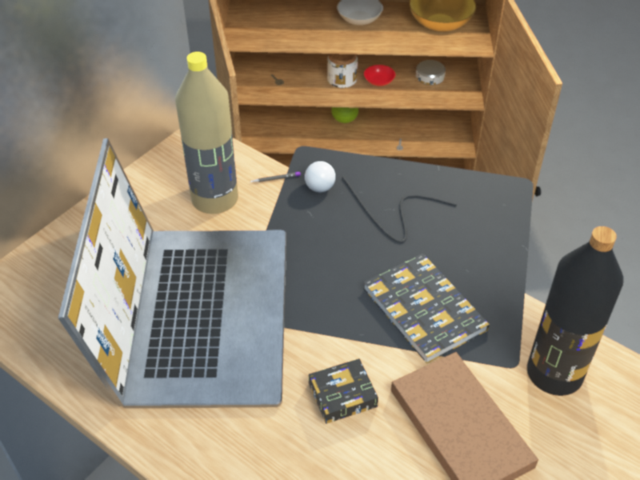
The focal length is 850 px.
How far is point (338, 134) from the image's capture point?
2615mm

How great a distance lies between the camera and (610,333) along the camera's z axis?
232.8 cm

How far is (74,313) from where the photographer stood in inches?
44.70

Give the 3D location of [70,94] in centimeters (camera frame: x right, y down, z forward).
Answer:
(-42.1, -24.6, 142.6)

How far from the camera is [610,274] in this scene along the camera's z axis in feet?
3.618

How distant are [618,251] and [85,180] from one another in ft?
5.422

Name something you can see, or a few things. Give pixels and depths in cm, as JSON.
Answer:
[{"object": "ball", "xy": [320, 177], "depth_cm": 154.2}]

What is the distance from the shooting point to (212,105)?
137.6 cm

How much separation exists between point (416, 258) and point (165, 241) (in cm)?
43.9

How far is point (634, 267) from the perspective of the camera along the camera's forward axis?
249.0 cm

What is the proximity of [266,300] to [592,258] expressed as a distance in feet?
1.761

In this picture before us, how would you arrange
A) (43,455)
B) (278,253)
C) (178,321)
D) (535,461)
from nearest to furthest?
(535,461) < (178,321) < (278,253) < (43,455)

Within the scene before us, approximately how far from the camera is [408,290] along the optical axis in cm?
140.0

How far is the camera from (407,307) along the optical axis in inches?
54.13

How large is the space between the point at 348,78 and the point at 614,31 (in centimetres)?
142.5

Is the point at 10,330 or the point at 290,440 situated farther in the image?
the point at 10,330

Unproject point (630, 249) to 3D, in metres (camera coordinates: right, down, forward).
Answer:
(0.933, 0.028, 2.539)

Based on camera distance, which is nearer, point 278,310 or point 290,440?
point 290,440
